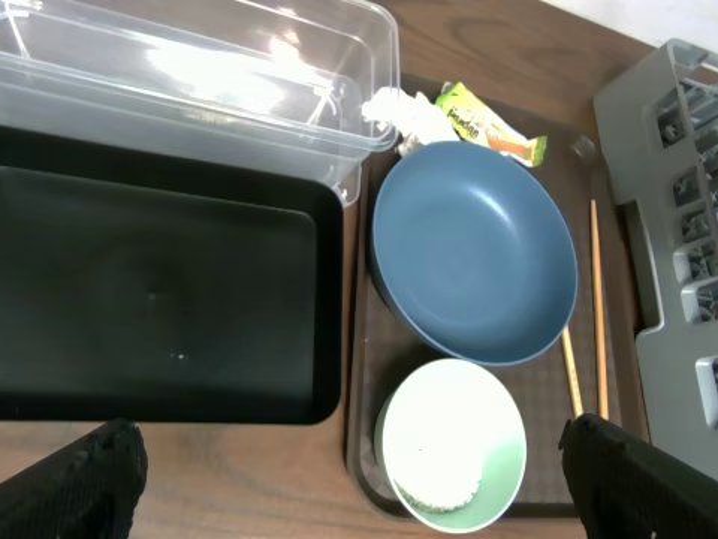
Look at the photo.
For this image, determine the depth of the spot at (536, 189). 0.455 metres
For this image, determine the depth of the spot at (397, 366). 0.406 metres
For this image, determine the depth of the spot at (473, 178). 0.461 metres
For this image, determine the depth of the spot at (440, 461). 0.379 metres
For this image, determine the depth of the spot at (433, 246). 0.447 metres
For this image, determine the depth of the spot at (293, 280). 0.397 metres
